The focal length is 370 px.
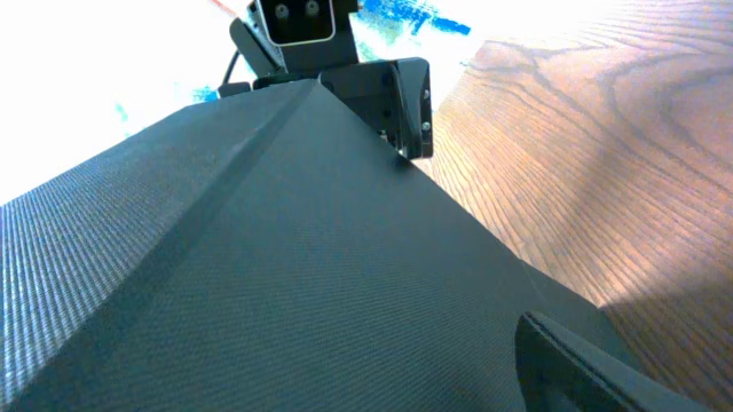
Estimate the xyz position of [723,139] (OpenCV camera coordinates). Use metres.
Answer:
(0.251, -0.045, 0.257)

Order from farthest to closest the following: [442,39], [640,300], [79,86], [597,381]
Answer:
[79,86] > [442,39] > [640,300] > [597,381]

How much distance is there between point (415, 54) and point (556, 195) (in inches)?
33.34

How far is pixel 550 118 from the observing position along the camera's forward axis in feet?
1.51

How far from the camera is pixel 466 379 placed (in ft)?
0.33

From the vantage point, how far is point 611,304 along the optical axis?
0.27 metres

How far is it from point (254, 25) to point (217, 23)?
935 mm

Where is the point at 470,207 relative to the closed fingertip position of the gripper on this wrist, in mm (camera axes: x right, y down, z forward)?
(151, -30, 431)

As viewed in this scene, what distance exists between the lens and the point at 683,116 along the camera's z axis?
29.3cm

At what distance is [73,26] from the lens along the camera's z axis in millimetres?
1082

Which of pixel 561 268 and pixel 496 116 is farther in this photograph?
pixel 496 116

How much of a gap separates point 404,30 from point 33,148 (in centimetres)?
128.6

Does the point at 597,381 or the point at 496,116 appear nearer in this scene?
the point at 597,381

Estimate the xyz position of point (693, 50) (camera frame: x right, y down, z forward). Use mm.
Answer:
(285, -132, 317)

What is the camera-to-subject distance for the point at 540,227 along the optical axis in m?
0.38

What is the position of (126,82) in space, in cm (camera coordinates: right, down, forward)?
(-74.2, -38.0, 115.6)

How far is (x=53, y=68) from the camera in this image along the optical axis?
113.2 cm

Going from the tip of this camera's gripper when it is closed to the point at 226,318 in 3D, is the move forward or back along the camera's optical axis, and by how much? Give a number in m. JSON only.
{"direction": "back", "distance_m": 0.028}

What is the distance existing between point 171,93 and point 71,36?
307 mm

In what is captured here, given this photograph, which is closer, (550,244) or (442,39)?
(550,244)

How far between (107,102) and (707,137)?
1435 mm

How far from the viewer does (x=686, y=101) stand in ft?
0.98

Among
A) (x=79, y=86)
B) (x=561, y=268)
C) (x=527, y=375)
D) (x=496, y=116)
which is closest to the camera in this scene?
(x=527, y=375)

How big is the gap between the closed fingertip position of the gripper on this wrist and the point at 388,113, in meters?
0.18

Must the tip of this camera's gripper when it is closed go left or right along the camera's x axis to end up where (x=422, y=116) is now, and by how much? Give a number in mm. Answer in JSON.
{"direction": "right", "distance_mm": 35}

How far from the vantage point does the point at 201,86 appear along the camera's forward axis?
116.1cm
